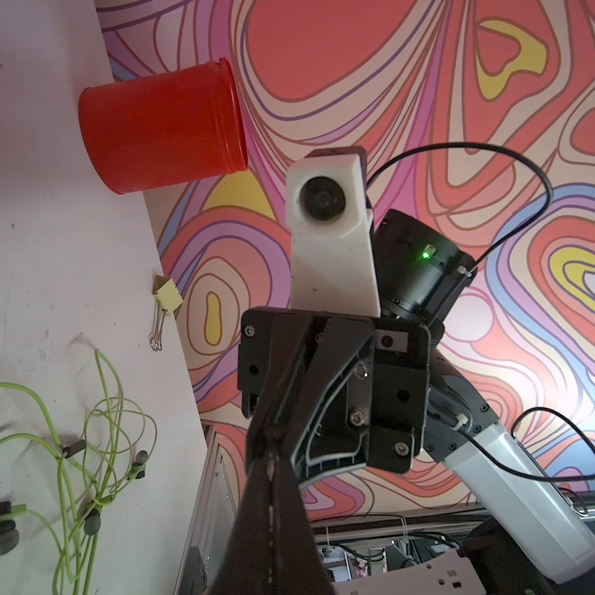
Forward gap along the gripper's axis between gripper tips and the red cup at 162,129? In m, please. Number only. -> 0.30
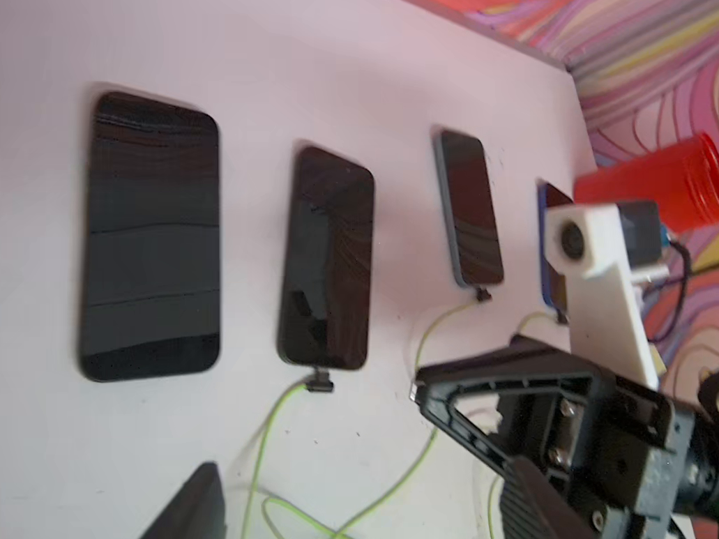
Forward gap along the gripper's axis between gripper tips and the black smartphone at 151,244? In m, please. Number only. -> 0.16
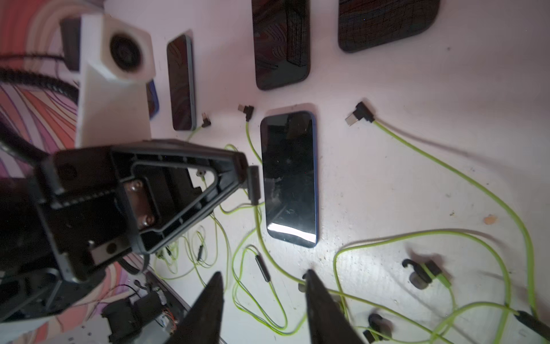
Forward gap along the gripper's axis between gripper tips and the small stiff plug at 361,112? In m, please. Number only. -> 0.12
